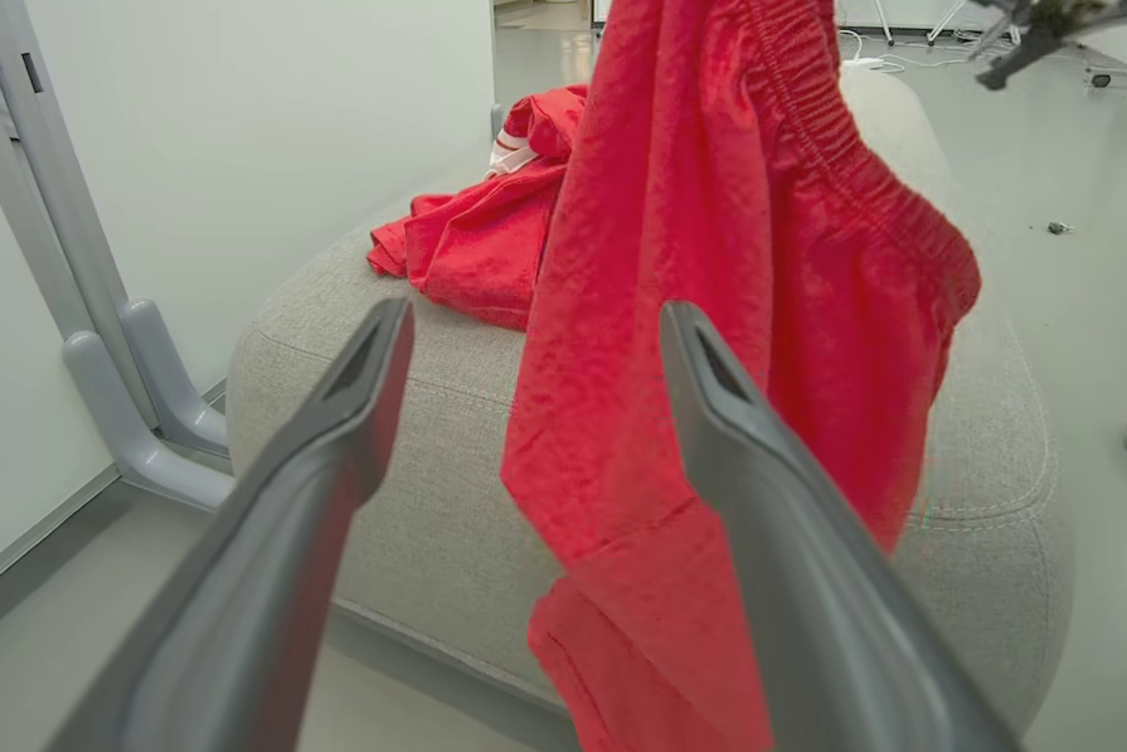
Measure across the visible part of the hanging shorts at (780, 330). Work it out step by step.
Physical size ≈ 12.8 cm
Endpoints: (541, 264), (943, 375)
Size in pixels = sqrt((943 - 541)^2 + (375 - 264)^2) = 417 px
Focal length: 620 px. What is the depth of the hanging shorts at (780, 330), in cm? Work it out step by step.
Depth = focal length * physical size / size in pixels = 620 * 12.8 / 417 = 19.0 cm
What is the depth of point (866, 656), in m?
0.054
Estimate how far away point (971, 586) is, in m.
0.277
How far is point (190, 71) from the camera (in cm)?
68.2
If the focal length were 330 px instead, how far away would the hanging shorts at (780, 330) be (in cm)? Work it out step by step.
Depth = focal length * physical size / size in pixels = 330 * 12.8 / 417 = 10.1 cm
